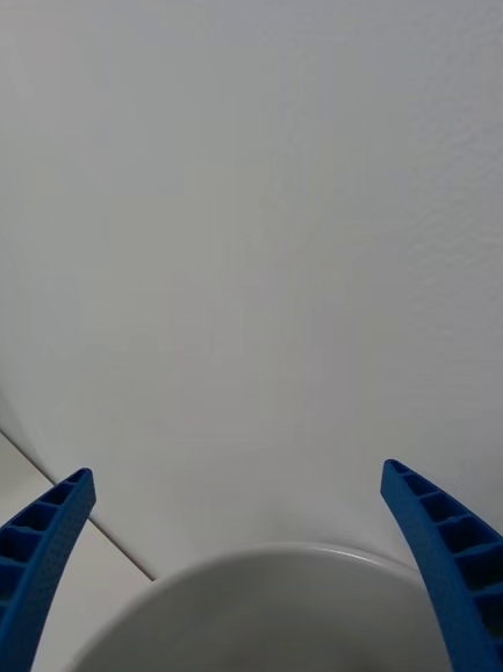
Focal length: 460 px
Input: Is the distance from the camera to the spot at (452, 286) smaller than the distance from the camera to the spot at (76, 183)?
(1) No
(2) Yes
Output: (2)
Input: Which of the spot at (443, 384) or the spot at (44, 183) is the shorter distance from the camera?
(1) the spot at (44, 183)
(2) the spot at (443, 384)
Output: (2)
Input: Tell me the distance between the camera and the spot at (134, 634).
(1) 95 centimeters
(2) 20 centimeters
(3) 44 centimeters
Output: (2)
Input: Estimate the camera's range to the spot at (310, 460).
(1) 39 centimeters
(2) 22 centimeters
(3) 12 centimeters
Output: (2)
Input: Check whether the distance from the camera to the spot at (289, 399) exceeds 8.6 centimeters.
(1) No
(2) Yes
Output: (2)
